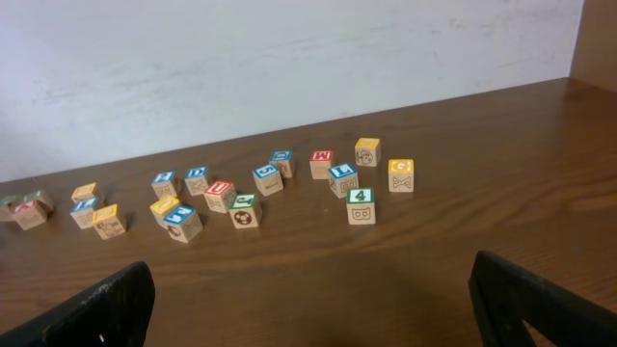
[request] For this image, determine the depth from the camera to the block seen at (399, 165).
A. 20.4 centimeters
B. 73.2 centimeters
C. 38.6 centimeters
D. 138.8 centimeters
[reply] C
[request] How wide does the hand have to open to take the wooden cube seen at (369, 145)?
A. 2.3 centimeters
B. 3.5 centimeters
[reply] B
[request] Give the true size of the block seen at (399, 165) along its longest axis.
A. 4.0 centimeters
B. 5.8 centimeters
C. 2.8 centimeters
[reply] A
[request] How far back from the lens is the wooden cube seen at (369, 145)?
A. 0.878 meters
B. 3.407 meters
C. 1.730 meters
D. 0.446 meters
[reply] D
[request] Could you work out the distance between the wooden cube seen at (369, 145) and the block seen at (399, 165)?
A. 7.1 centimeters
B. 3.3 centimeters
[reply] A
